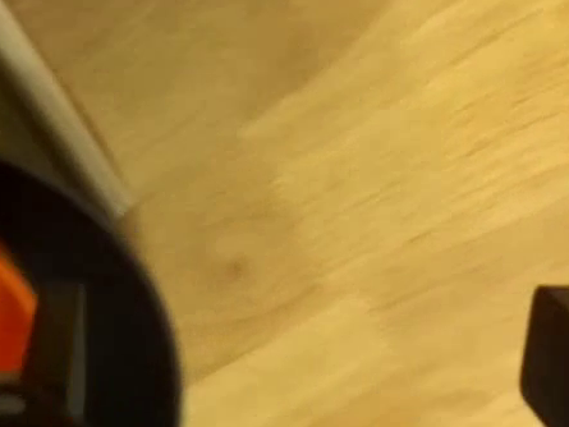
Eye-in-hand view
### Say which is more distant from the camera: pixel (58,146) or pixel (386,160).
pixel (386,160)

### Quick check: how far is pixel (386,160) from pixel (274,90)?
50 mm

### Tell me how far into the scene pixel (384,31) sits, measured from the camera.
316 mm

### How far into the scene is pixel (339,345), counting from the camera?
353 mm

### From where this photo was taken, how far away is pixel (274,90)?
309 mm

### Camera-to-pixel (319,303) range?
344 mm

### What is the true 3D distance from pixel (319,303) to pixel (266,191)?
50 mm

